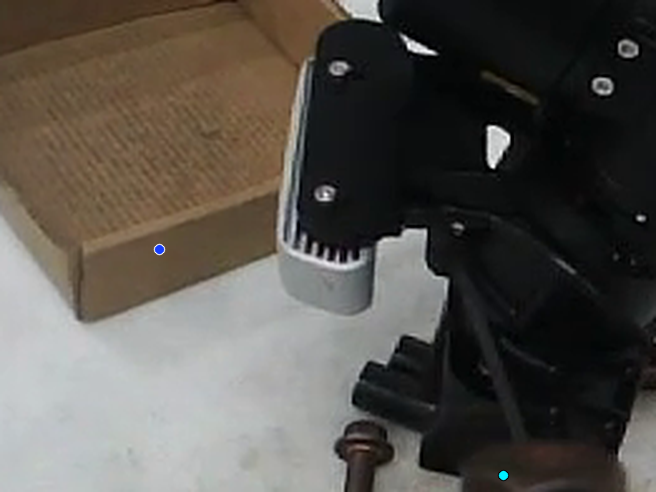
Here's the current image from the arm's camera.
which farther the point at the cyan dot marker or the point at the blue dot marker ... The point at the blue dot marker.
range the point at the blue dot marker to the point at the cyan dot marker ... 35.4 cm.
